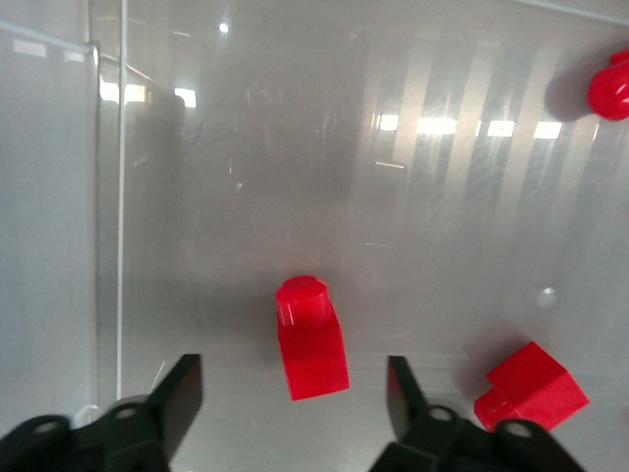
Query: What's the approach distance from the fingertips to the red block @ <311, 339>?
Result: 2 cm
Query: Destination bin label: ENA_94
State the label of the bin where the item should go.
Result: The item should go in the bin labelled ENA_94.
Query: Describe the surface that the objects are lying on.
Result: They are on a smooth, shiny grey surface that reflects bright lights.
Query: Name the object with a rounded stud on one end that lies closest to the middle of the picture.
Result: A red toy block
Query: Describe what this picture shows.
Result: Two black gripper fingers reach over a shiny grey surface where red toy blocks are scattered, one of them partly cut off at the upper right.
